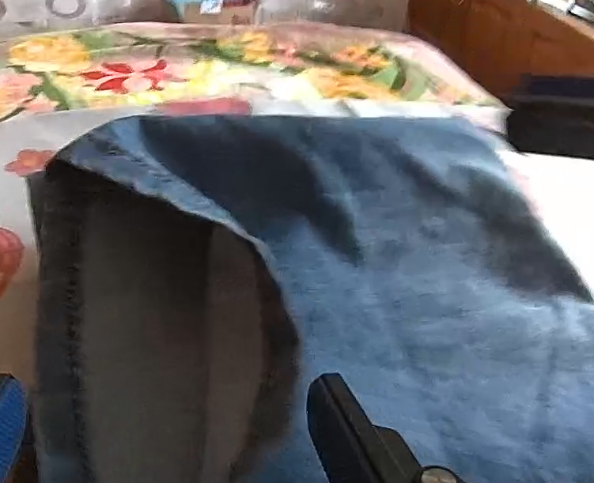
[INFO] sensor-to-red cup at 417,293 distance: red cup not found
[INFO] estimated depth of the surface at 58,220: 17.0 centimetres
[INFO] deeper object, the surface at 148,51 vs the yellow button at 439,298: not in view
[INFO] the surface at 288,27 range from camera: 141.5 centimetres
